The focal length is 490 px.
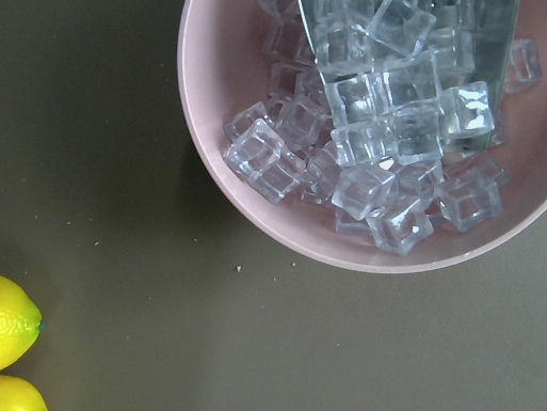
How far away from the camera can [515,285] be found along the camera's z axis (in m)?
0.33

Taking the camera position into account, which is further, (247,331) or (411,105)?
(247,331)

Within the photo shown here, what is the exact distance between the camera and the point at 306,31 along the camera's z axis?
0.24 m

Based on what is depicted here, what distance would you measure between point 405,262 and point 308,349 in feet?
0.41

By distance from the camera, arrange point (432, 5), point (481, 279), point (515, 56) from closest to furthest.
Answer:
point (432, 5), point (515, 56), point (481, 279)

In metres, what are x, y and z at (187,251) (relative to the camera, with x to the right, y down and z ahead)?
(-0.059, 0.031, 0.335)

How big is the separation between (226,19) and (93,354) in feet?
0.79

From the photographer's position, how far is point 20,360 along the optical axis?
0.34 metres

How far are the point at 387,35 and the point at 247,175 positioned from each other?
0.321 feet

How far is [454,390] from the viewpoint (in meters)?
0.34

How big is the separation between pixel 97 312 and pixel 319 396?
163mm

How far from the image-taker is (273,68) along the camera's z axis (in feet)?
1.00

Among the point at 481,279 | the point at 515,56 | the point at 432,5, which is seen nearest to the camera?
the point at 432,5

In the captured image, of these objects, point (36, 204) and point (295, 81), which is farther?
point (36, 204)

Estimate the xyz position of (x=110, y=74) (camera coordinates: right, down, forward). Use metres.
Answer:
(-0.110, -0.088, 0.328)

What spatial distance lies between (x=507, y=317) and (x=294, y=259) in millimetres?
146

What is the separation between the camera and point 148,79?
32.8 cm

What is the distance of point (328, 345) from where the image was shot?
0.34 m

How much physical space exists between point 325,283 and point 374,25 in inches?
6.72

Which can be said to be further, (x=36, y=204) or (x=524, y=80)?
(x=36, y=204)

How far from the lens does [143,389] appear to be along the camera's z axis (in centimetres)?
34.1

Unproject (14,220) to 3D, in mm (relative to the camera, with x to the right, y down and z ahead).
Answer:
(-179, 10, 335)

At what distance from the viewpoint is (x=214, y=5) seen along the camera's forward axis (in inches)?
9.81
